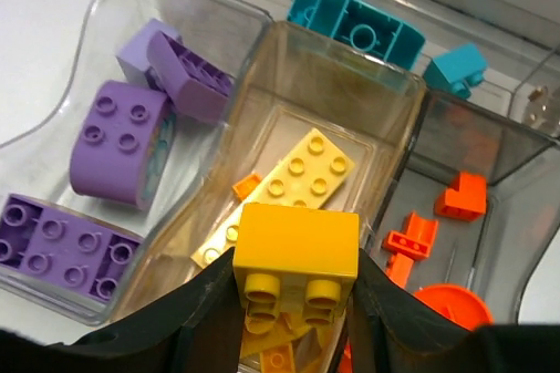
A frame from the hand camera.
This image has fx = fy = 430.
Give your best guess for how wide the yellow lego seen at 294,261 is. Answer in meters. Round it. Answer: 0.03
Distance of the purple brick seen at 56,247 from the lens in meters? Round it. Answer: 0.19
